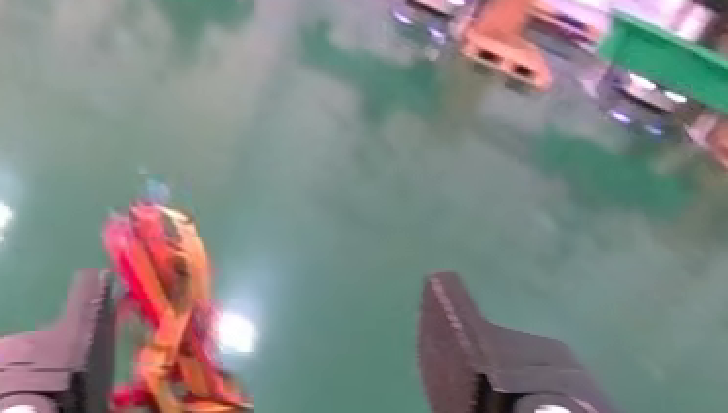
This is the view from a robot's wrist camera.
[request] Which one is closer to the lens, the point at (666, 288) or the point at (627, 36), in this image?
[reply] the point at (666, 288)
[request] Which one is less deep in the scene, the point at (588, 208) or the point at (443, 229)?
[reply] the point at (443, 229)
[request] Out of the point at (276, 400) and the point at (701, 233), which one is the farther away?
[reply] the point at (701, 233)
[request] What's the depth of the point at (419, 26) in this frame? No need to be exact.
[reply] 5.4 m
